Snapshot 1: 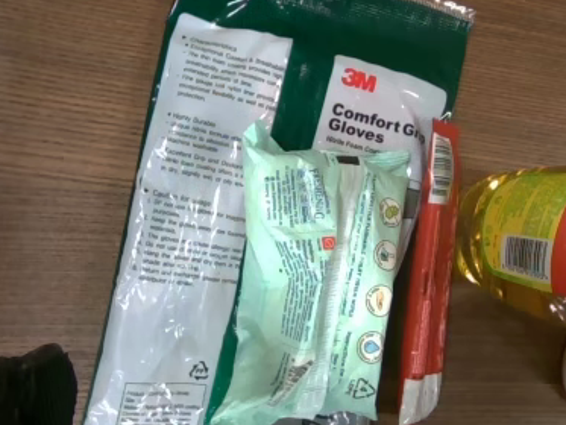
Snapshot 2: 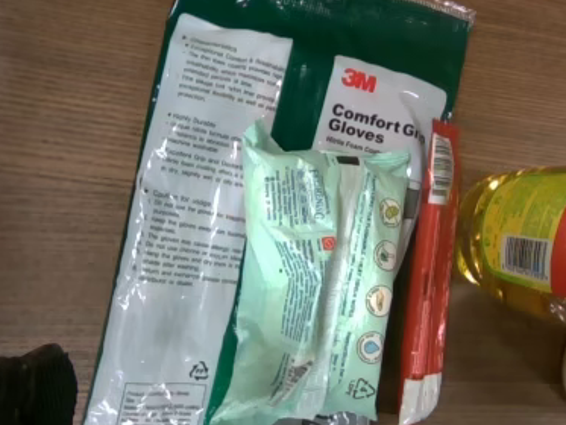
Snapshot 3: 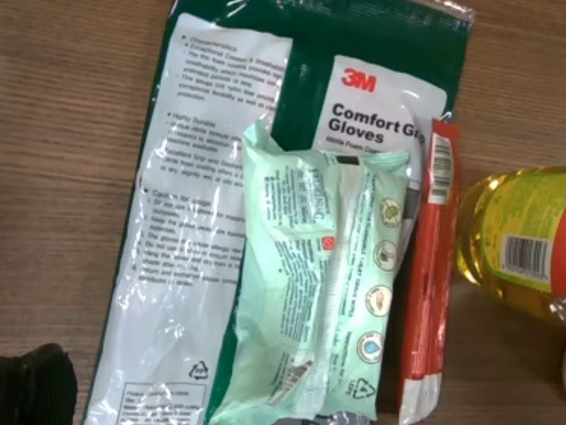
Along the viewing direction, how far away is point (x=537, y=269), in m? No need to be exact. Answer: 0.18 m
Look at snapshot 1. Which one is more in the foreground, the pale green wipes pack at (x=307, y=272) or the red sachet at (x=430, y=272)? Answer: The pale green wipes pack
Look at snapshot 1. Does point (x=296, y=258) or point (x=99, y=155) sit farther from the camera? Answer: Point (x=99, y=155)
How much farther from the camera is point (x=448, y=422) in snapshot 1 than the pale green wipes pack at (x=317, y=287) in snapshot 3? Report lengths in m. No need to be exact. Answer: 0.06 m
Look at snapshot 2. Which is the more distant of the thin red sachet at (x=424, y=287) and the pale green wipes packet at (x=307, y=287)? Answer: The thin red sachet
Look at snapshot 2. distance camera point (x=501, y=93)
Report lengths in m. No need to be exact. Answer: 0.25 m
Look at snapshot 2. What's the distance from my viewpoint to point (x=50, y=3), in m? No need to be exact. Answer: 0.22 m
